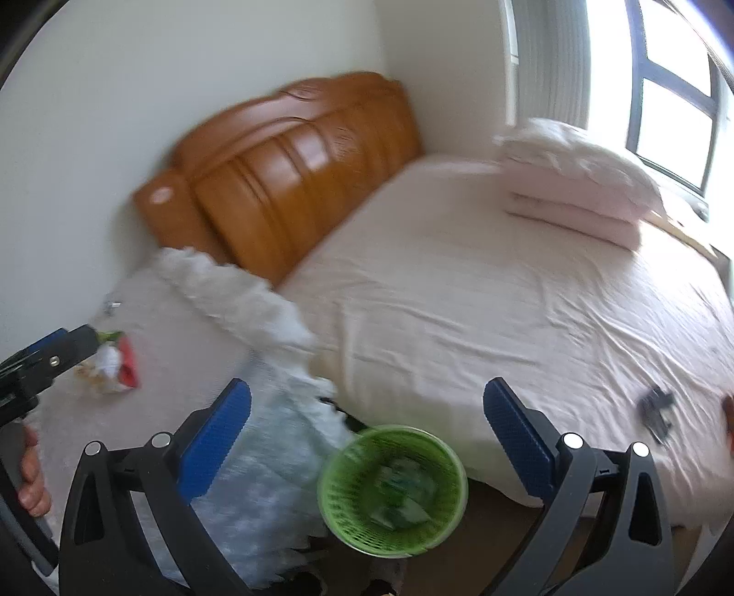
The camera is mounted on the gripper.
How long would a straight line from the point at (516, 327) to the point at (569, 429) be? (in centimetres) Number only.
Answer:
30.2
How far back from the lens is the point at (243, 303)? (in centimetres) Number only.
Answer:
38.7
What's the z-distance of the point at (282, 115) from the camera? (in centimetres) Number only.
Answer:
78.4
